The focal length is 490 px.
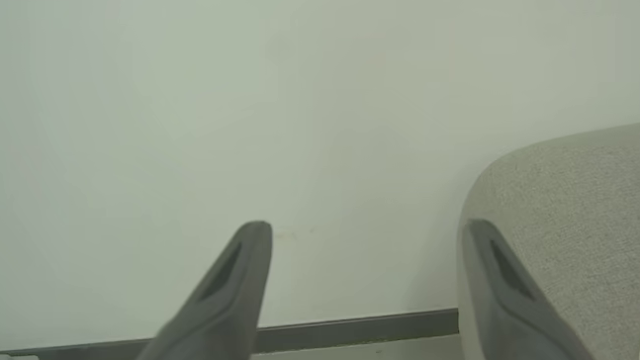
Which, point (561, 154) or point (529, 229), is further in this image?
point (561, 154)

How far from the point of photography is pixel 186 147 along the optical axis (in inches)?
25.31

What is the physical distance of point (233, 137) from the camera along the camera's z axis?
627 millimetres

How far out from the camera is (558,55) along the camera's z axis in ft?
1.690

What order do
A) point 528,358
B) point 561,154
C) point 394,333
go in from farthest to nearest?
point 394,333, point 561,154, point 528,358

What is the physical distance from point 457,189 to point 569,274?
310mm

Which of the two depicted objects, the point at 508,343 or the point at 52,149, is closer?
the point at 508,343

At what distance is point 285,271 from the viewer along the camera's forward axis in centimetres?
70.8

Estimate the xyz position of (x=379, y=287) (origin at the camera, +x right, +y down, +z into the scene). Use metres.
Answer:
(0.087, 0.158, 0.699)

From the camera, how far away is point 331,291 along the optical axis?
713 millimetres

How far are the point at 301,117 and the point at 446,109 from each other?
0.573ft

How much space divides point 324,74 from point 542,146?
0.257 meters

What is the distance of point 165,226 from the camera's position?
703 mm

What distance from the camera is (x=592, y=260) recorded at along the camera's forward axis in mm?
298

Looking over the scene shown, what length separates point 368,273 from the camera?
2.263 feet

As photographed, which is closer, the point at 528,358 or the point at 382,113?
the point at 528,358

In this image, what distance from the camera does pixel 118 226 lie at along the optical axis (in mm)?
715

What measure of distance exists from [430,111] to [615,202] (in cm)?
26.7

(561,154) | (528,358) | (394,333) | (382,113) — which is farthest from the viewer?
(394,333)

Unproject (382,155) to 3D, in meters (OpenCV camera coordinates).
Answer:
(0.078, -0.030, 0.604)

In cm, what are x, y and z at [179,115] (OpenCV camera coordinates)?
(-16.9, -7.8, 62.4)

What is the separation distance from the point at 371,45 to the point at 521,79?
0.174 m

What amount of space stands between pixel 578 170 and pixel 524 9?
20.3cm
